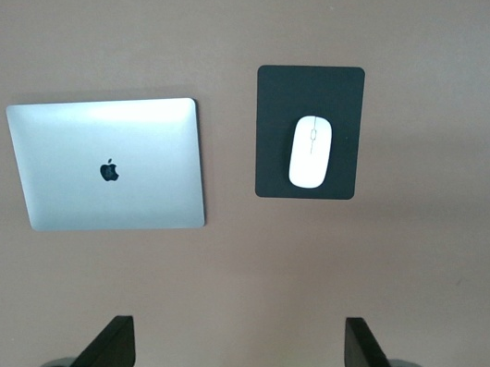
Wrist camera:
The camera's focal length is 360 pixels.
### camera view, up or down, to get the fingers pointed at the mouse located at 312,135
Up.

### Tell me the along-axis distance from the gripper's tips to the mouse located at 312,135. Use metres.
0.397 metres.

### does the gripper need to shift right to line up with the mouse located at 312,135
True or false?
True.

